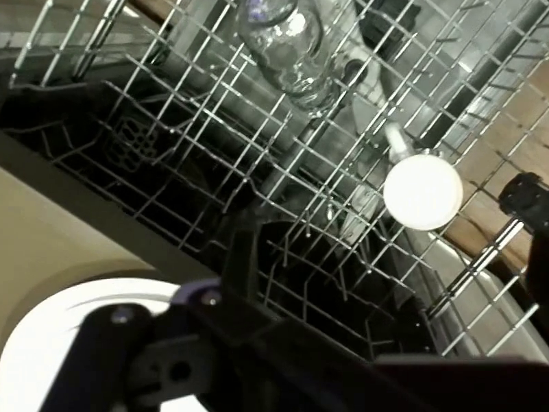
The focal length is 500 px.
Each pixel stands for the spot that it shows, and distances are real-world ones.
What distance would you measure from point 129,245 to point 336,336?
0.368 metres

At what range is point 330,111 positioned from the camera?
0.572 meters

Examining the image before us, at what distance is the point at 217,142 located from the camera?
630 mm

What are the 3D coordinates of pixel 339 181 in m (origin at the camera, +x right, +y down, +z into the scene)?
(0.081, -0.030, 0.615)

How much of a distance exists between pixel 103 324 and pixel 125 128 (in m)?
0.551

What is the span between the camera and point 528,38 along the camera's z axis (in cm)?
54.9

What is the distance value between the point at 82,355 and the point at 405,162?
461 millimetres

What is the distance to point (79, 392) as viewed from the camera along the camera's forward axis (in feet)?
0.289

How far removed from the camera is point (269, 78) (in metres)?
0.502

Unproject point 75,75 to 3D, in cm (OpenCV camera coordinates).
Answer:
(-20.7, -13.7, 53.8)

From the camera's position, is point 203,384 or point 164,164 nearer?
point 203,384

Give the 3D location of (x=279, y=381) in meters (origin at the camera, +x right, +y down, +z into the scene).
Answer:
(0.001, 0.030, 0.086)

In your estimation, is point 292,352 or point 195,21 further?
point 195,21

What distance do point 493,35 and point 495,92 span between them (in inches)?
2.60

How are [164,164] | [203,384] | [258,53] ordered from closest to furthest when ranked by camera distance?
[203,384] → [258,53] → [164,164]

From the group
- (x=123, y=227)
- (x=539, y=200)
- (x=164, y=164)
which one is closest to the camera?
(x=123, y=227)

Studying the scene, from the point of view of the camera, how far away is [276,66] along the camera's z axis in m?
0.473

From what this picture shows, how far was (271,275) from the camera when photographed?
626mm

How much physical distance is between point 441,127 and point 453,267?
0.186 meters

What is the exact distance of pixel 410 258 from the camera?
0.660 m

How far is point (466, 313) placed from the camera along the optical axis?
22.66 inches

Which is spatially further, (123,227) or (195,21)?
(195,21)

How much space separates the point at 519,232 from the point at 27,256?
1.828 ft
